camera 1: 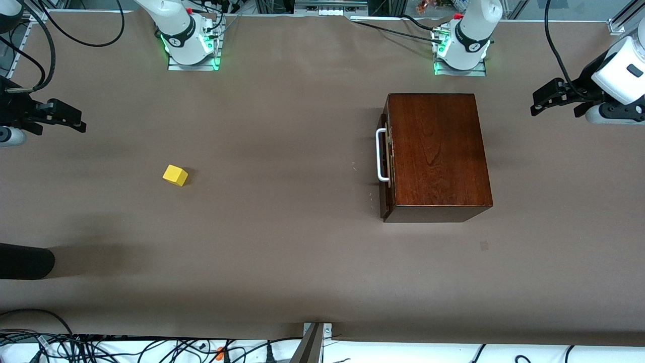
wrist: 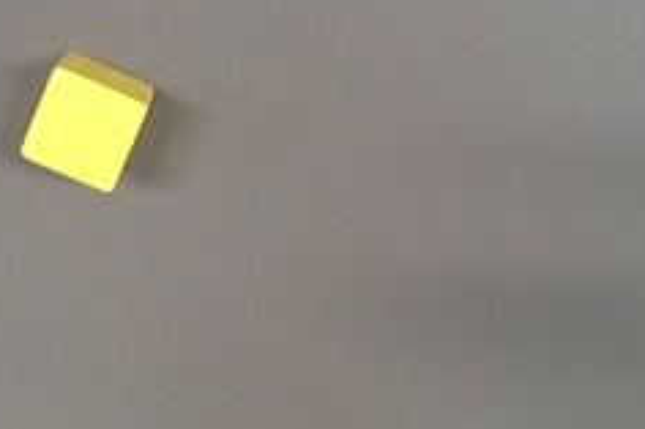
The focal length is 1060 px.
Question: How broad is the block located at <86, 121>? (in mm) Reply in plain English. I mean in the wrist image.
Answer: Just about 52 mm.

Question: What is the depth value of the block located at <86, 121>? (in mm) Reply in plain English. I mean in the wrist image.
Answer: The depth is 516 mm.

